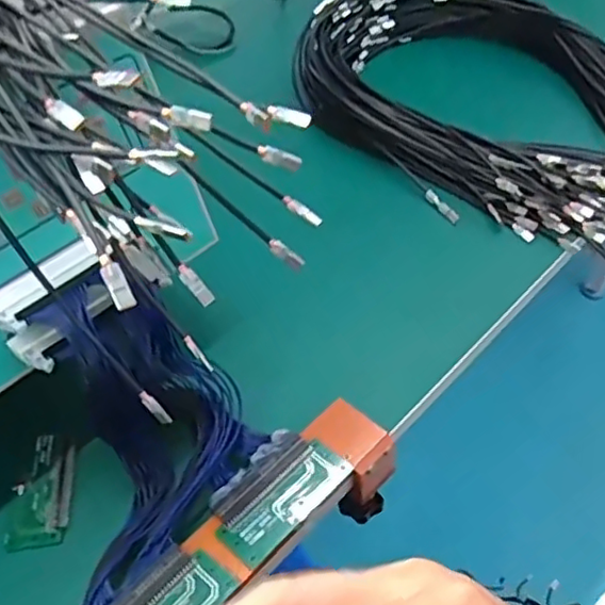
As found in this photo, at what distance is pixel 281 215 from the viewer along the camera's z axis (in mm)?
659

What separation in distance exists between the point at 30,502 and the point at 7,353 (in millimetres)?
121

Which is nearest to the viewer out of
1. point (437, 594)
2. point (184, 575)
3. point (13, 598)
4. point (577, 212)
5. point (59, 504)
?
point (437, 594)

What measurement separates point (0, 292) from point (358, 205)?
0.362 m

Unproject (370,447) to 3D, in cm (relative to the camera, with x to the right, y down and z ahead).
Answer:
(5.0, 10.8, 48.2)

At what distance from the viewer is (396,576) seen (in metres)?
0.194

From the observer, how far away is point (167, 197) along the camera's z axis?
0.509 m

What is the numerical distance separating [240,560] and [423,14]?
739 mm

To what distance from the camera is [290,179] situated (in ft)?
2.207

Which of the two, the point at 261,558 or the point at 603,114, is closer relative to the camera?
the point at 261,558

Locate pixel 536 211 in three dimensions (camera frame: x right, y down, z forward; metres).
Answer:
(0.227, -0.088, 0.632)

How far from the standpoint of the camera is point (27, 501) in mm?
483

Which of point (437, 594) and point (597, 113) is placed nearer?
point (437, 594)

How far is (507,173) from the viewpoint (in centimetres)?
65.2

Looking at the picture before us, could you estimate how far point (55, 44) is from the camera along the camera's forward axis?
1.248 feet

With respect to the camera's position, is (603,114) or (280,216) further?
(603,114)

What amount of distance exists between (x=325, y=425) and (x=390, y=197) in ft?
0.912

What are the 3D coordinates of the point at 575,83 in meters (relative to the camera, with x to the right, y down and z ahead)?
(0.324, -0.258, 0.777)

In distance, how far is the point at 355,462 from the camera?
477mm

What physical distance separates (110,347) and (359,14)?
1.986ft

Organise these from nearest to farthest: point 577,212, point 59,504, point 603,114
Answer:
point 59,504 < point 577,212 < point 603,114

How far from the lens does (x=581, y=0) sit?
137.0 cm

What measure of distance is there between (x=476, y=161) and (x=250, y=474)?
394 millimetres
